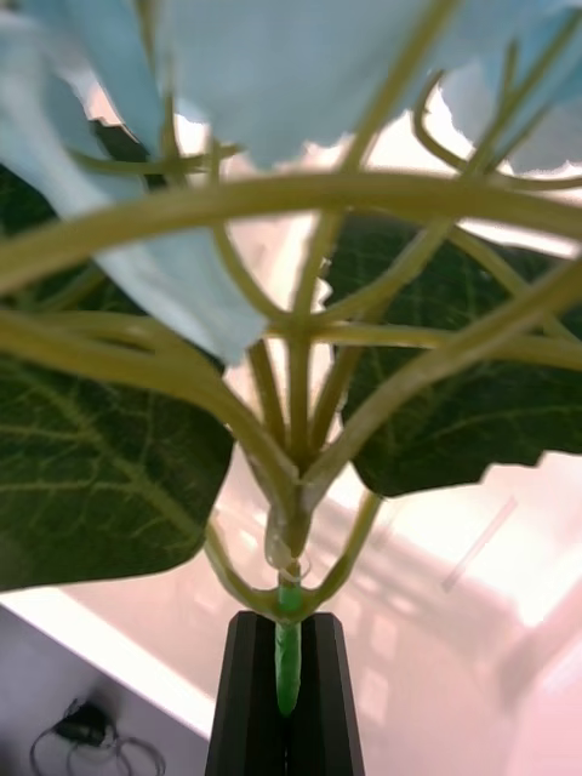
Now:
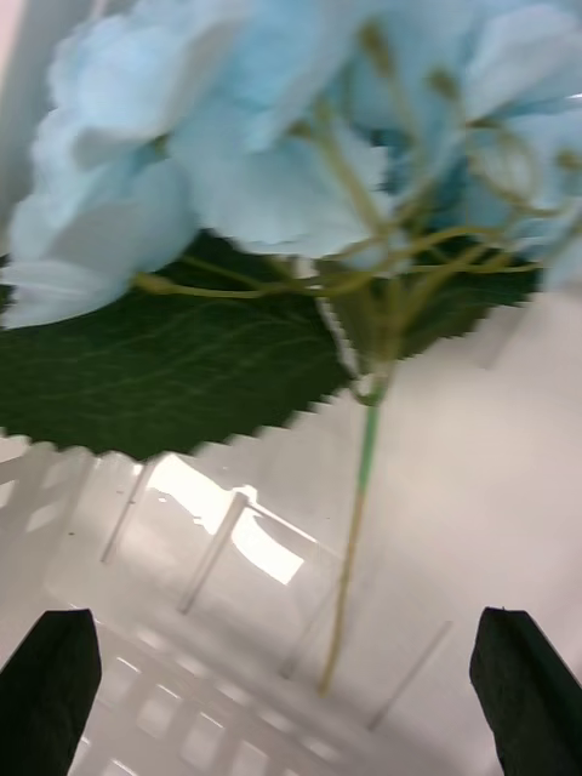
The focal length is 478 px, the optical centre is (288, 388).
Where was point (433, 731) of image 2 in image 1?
[495, 586]
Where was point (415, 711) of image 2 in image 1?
[480, 570]
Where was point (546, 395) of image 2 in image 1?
out of view
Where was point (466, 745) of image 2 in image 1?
[521, 596]
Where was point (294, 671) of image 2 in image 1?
[381, 540]
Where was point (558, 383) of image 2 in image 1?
out of view
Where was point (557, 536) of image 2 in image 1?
out of view
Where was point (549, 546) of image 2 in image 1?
out of view
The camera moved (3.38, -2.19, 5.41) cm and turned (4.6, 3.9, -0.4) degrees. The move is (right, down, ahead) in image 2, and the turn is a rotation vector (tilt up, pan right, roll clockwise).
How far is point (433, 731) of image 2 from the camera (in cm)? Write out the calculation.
In image 1: (495, 586)
Lens distortion: too large to triangulate
Depth ≈ 22.2 cm
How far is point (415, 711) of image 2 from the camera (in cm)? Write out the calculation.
In image 1: (480, 570)
Lens distortion: small
Corrected for the turn = (480, 570) rotated by (-4.6, -3.9, 0.4) degrees = (448, 611)
Parallax in y = 611 − 711 = -100 px
Pixels from centre = 611 − 388 = 223 px
Depth = (focal length × move down − pixels from centre × move ahead) / parallax = (478 × (-2.19) − 223 × 5.41) / (-100) = (-1046.82 − 1206.43) / (-100) = -2253.25 / (-100) = 22.5 cm
